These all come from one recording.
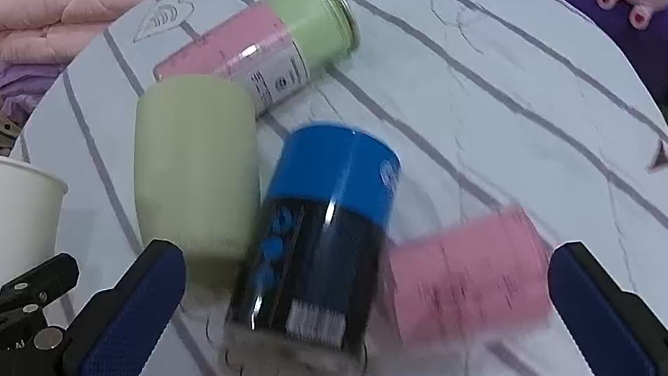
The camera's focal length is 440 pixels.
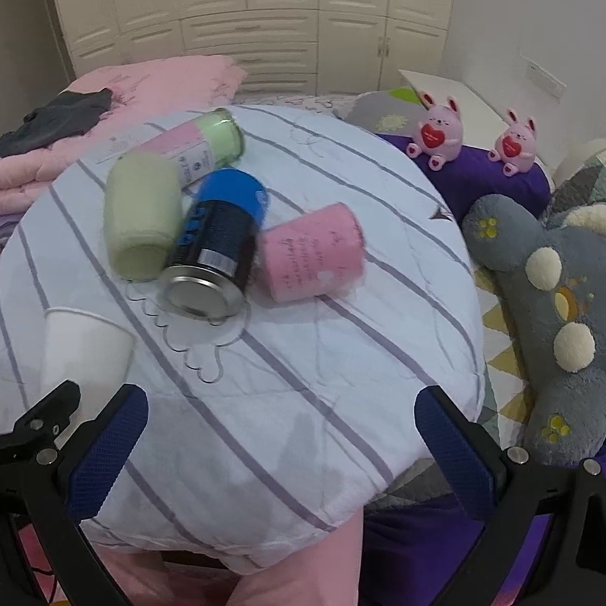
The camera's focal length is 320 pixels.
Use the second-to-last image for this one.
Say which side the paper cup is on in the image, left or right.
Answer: left
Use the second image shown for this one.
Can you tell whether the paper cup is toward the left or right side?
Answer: left
